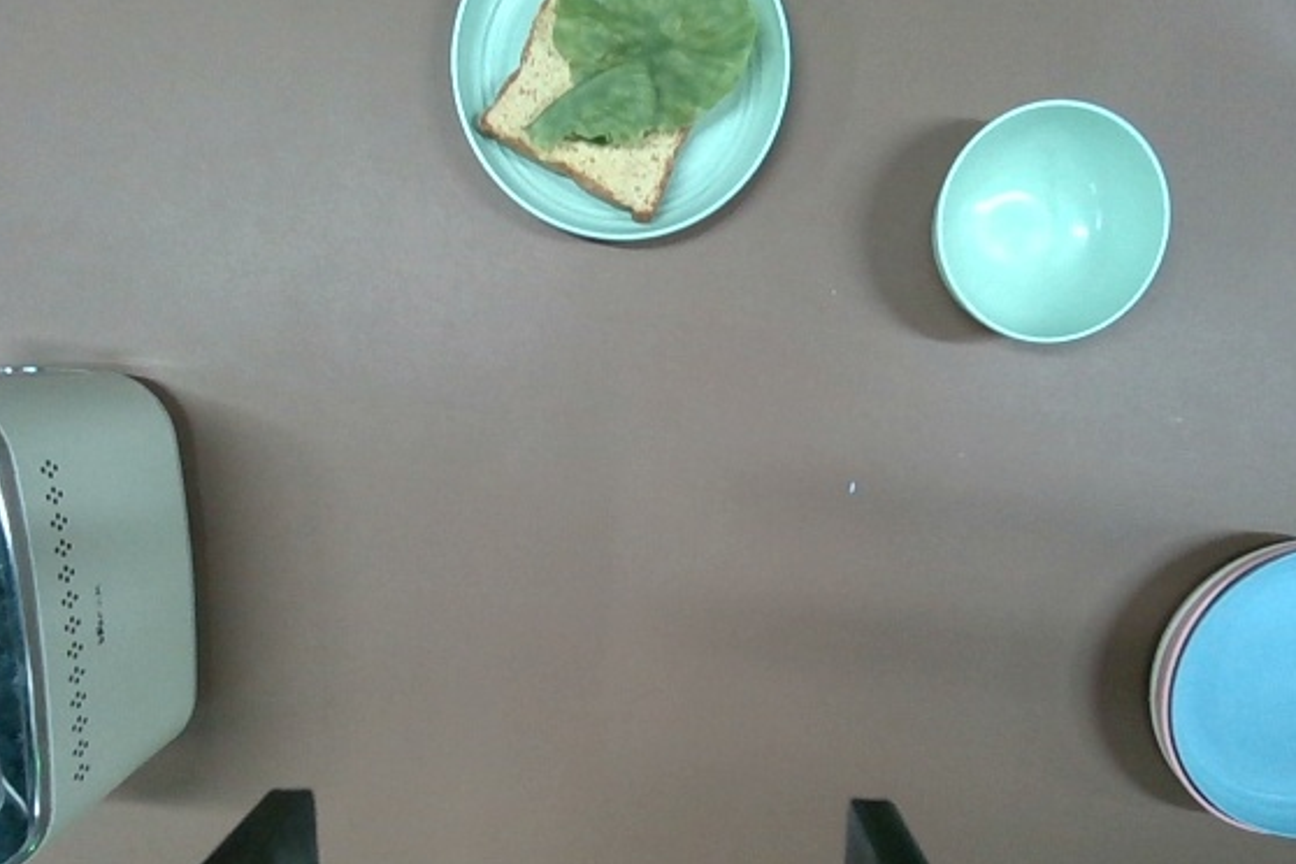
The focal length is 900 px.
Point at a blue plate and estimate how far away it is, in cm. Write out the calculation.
Pixel: (1273, 681)
Edge pixels: (1272, 563), (1272, 832)
Span in pixels = 832 - 563 = 269 px
Physical span ~ 17.9 cm
Depth = focal length * physical span / span in pixels = 900 * 17.9 / 269 = 59.9 cm
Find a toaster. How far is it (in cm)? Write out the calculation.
Pixel: (40, 556)
Edge pixels: (41, 368), (41, 846)
Span in pixels = 846 - 368 = 478 px
Physical span ~ 24.9 cm
Depth = focal length * physical span / span in pixels = 900 * 24.9 / 478 = 46.9 cm
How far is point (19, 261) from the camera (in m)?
0.559
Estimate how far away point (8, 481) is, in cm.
41.2
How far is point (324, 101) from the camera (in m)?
0.547
